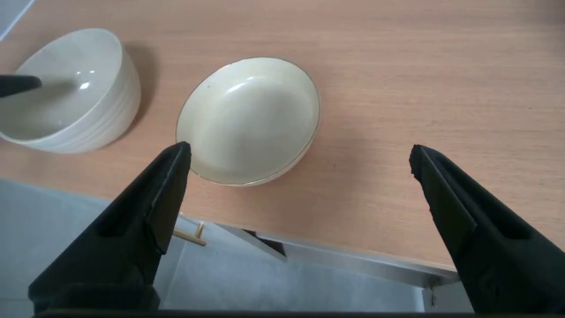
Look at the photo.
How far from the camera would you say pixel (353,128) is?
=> 266 mm.
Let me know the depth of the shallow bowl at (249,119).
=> 295 mm.
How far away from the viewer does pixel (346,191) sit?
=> 238 mm.
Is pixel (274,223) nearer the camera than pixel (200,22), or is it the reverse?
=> Pixel (274,223).
